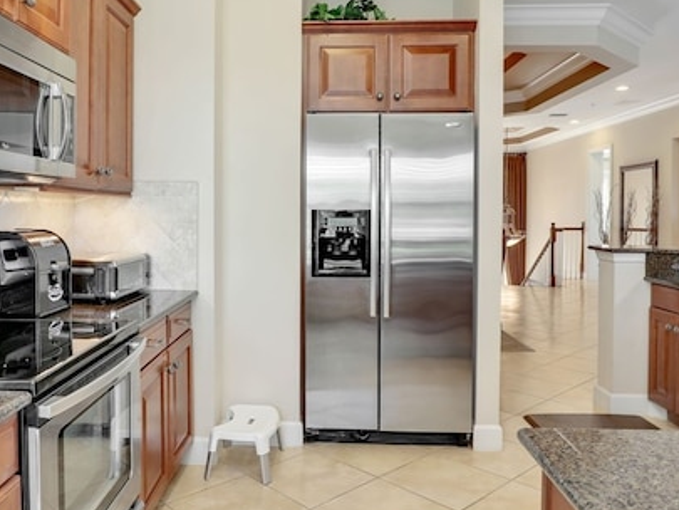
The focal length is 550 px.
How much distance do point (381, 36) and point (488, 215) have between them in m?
1.16

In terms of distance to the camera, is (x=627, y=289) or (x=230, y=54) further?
(x=627, y=289)

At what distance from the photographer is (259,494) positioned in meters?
2.54

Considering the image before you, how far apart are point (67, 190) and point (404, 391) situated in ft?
6.50

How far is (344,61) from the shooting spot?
9.99 ft

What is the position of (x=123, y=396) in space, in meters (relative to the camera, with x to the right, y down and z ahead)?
(-0.71, 0.46, 1.77)

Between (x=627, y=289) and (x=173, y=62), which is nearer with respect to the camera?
(x=173, y=62)

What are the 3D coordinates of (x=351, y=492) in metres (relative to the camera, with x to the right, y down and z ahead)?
(0.05, 1.10, 2.58)

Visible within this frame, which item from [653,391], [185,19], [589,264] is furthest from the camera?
[589,264]

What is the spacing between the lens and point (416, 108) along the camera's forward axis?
3.05m

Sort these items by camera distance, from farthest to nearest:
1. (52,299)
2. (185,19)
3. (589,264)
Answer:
(589,264) > (185,19) > (52,299)

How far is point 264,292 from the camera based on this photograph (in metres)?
3.03

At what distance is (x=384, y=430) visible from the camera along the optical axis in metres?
3.07

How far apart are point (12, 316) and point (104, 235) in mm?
963

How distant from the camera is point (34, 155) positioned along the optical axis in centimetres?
166

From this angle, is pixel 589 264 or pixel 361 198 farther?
pixel 589 264

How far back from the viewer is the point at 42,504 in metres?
1.26

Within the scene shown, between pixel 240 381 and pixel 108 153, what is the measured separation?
1409 millimetres

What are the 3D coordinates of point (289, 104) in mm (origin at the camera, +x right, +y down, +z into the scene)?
(-278, -824, 2967)

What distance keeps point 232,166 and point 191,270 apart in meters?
0.62

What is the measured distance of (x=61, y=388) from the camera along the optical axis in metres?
1.36

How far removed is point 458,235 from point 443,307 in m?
0.40

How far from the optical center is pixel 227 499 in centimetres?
249
